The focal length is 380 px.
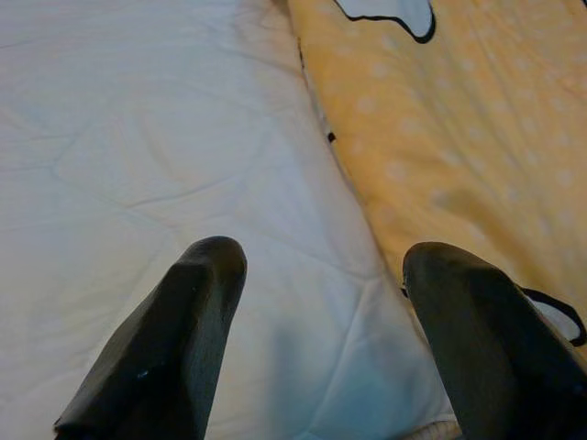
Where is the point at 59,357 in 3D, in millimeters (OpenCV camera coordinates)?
(-118, 68, 185)

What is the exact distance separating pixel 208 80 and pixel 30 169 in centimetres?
13.4

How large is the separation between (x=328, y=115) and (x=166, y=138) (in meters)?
0.111

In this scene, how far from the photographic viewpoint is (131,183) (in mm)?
234

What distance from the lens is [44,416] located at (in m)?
0.175

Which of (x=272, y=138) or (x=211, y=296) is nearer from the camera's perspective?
(x=211, y=296)

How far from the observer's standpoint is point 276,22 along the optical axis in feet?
1.044

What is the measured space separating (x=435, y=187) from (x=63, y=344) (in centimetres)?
21.4

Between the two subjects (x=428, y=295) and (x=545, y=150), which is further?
(x=545, y=150)

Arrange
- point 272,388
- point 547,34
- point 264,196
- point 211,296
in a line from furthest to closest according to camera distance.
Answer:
point 547,34 > point 264,196 > point 272,388 > point 211,296

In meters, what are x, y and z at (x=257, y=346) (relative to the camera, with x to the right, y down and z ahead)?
(-0.022, 0.067, 0.199)

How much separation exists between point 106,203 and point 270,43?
0.182m

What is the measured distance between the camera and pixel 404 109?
234 mm

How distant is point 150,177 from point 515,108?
255 millimetres

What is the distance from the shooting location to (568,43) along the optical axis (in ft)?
0.948

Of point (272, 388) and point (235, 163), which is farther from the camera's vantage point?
point (235, 163)

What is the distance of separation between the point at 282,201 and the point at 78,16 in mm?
256

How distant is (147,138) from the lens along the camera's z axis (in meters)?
0.252

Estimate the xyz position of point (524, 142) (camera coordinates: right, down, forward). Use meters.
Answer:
(0.153, -0.052, 0.253)

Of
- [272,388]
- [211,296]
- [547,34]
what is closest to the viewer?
[211,296]

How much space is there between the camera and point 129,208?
225 millimetres

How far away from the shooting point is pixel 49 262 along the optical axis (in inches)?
8.09

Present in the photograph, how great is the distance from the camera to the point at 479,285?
73 mm
